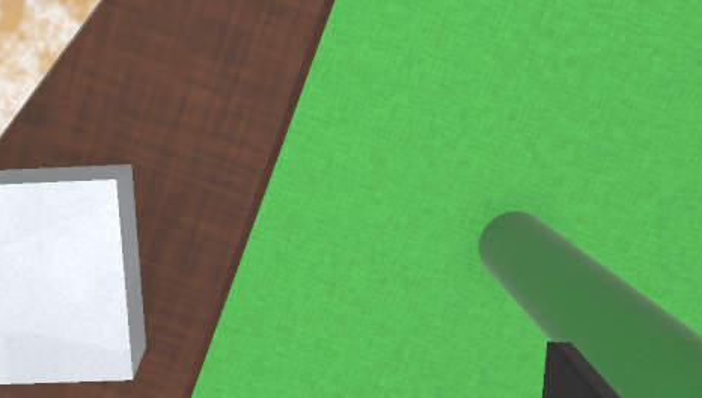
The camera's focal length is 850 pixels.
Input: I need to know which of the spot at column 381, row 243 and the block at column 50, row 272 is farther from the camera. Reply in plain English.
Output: The spot at column 381, row 243 is further away.
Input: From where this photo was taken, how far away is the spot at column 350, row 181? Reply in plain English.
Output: It's about 108.0 centimeters away.
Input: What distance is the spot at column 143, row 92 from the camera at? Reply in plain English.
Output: The depth is 17.2 centimeters.
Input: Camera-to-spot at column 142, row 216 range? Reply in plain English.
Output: Estimated at 17.7 centimeters.
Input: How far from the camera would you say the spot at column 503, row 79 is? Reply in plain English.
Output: Somewhere near 107.3 centimeters.
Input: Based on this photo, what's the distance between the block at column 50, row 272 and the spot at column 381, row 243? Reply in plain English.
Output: Best guess: 94.6 centimeters.
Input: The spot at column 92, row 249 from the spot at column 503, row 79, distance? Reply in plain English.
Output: approx 95.5 centimeters
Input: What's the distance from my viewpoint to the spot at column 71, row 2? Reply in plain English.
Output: 16.4 centimeters, roughly.
